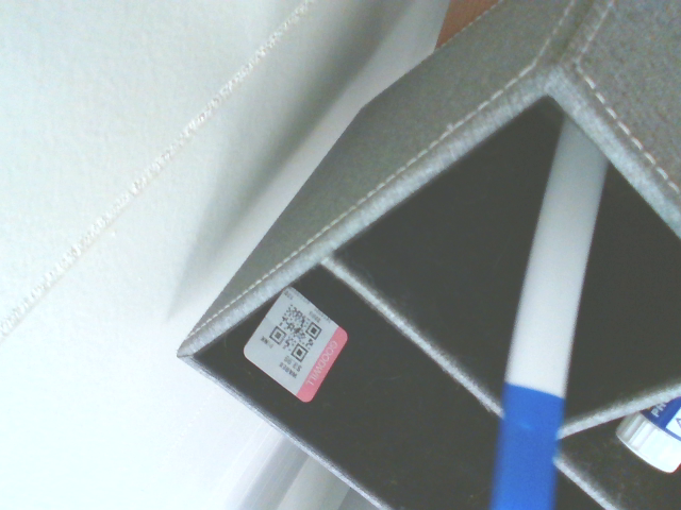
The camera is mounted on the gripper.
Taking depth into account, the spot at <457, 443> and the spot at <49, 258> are 17.5 cm apart.
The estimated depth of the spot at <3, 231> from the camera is 12.0 cm.
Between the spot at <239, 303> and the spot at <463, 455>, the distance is 12.4 cm.
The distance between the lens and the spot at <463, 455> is 25.5 cm.
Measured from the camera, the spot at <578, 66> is 11.4 cm away.
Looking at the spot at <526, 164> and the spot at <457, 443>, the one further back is the spot at <457, 443>.
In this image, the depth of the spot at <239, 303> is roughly 18.3 cm.
